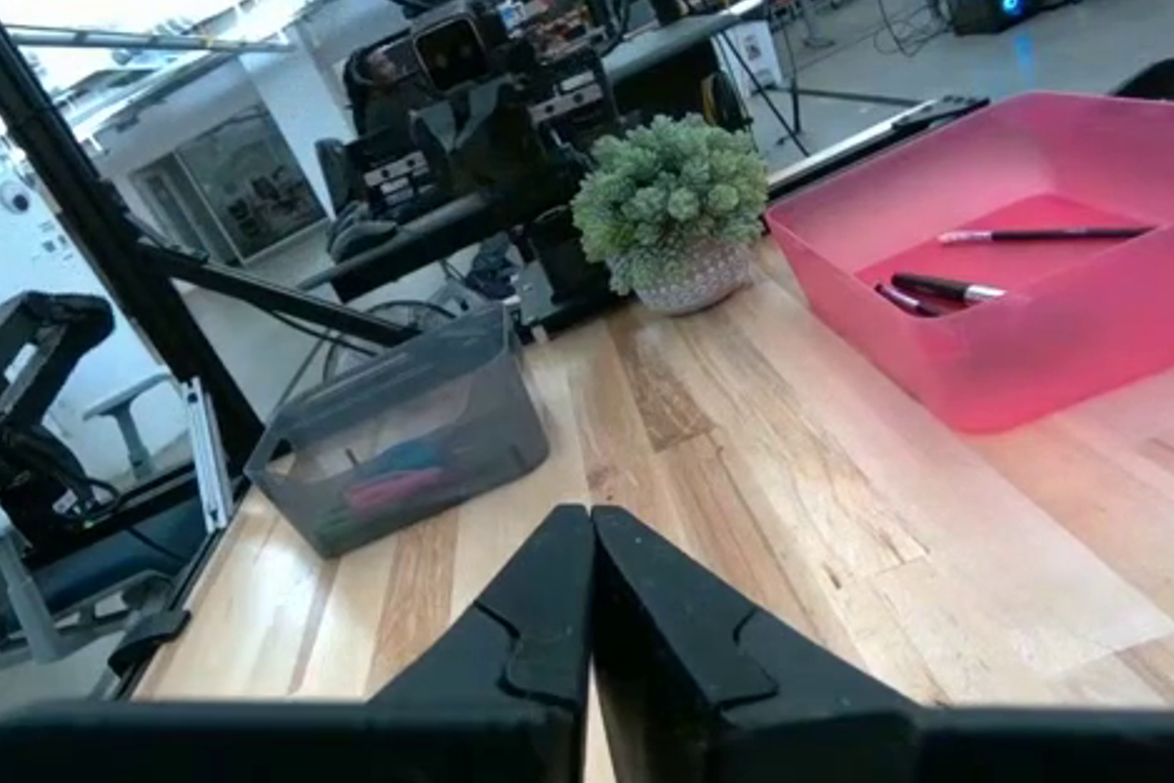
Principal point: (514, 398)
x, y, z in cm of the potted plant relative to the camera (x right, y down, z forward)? 10.8, -14.2, 56.5
